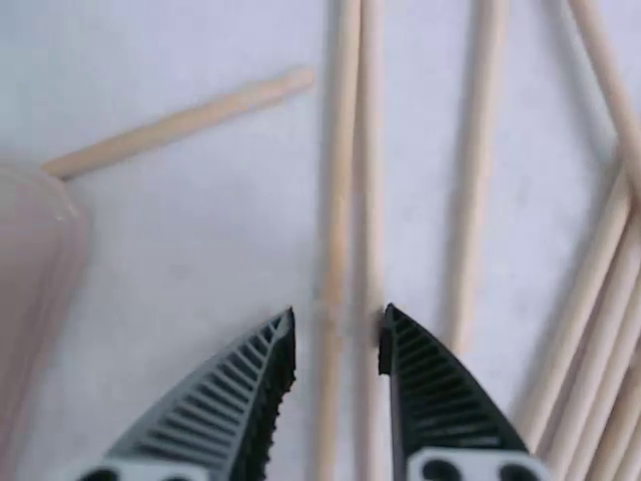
The surface at x=395, y=193 appears at a camera distance of 5.3 in.
The straight-line distance between the basket at x=31, y=272 and the surface at x=152, y=374 is 1.8 in.
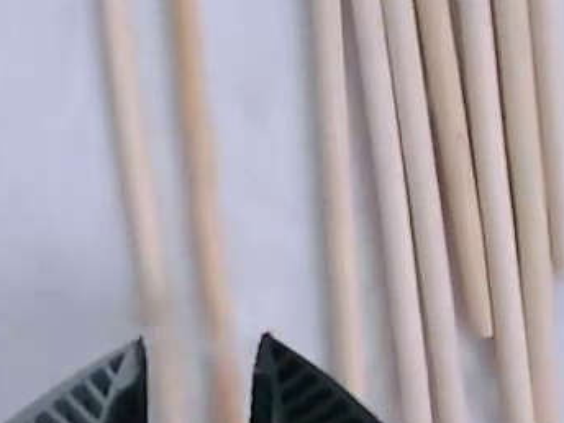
The surface at x=482, y=389 appears at a camera distance of 6.2 in.
The straight-line distance between the surface at x=556, y=400 and the surface at x=171, y=82 is 3.9 in.
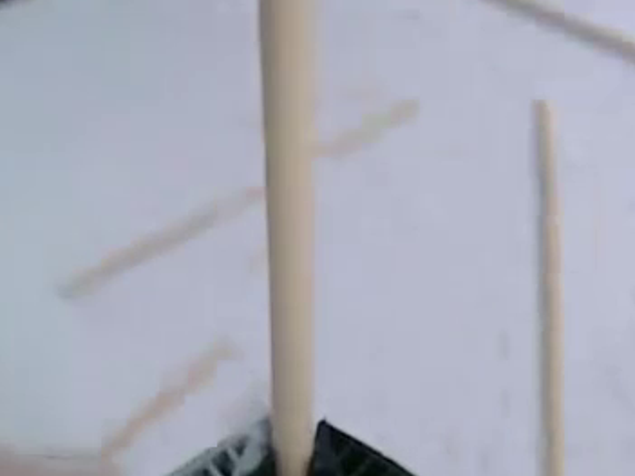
The surface at x=105, y=207 appears at a camera distance of 14.0 in.
The straight-line distance between the surface at x=2, y=51 and the surface at x=174, y=129 is 3.5 in.
